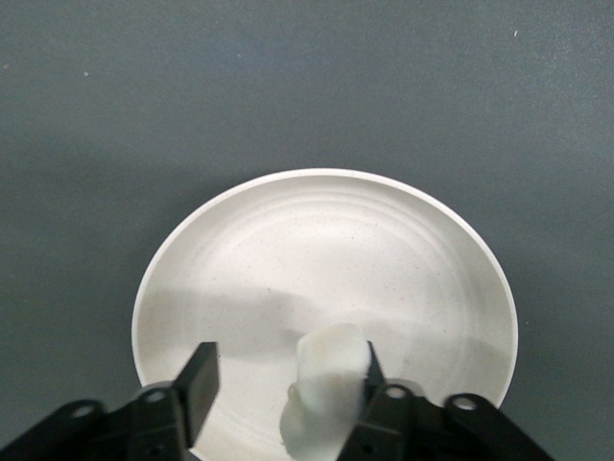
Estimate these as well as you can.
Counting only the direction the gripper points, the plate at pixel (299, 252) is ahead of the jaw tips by 4.4 cm.
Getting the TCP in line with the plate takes 0.5 cm right and 4.9 cm up.
